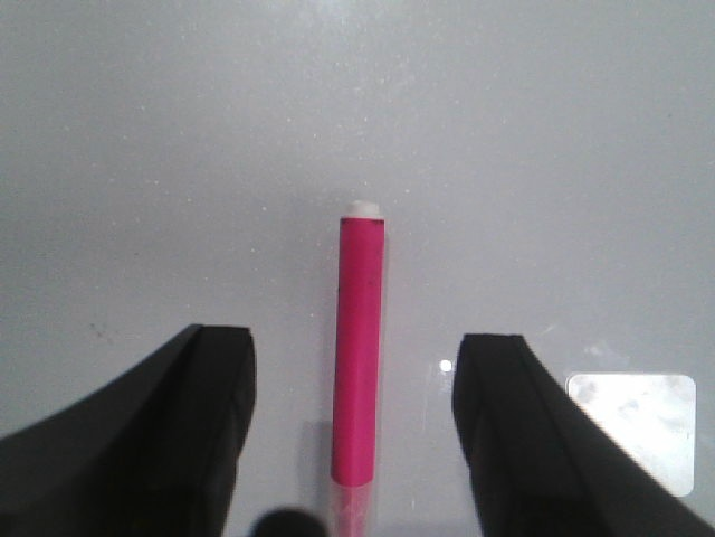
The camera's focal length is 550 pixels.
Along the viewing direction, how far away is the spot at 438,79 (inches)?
7.8 in

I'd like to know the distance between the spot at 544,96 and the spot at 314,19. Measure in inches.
3.4 in

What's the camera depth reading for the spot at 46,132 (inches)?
8.2 in

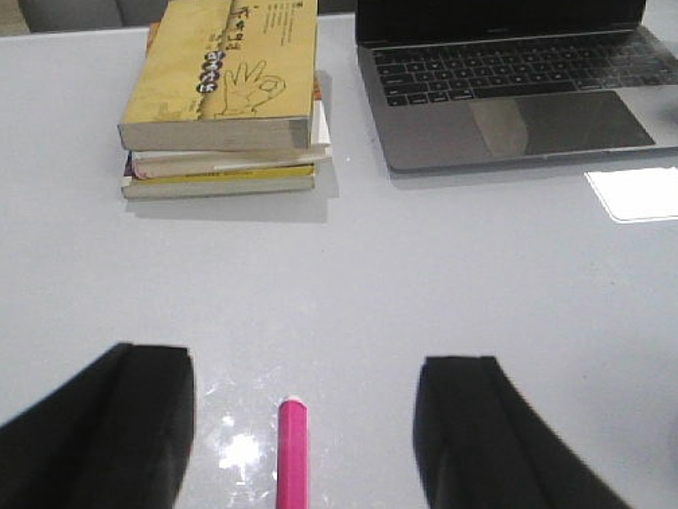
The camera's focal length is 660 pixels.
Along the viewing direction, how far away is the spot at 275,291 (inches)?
17.8 in

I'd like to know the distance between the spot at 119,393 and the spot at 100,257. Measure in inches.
15.9 in

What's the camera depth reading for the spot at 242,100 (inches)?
19.7 in

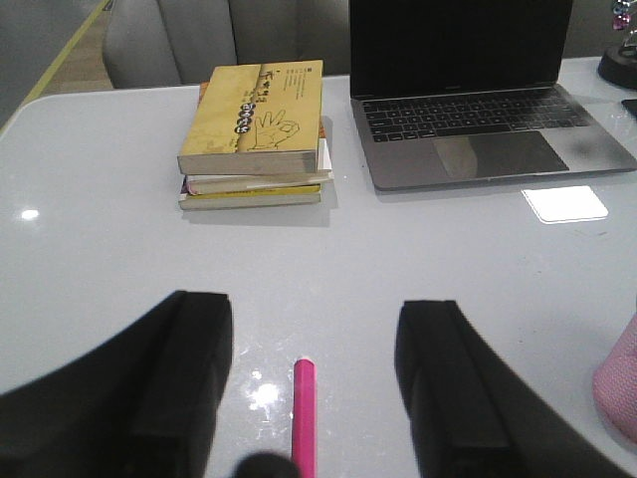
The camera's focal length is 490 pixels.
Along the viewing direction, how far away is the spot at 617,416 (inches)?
13.3 in

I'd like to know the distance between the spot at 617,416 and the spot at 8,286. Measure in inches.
20.3 in

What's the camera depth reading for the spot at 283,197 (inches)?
20.7 in

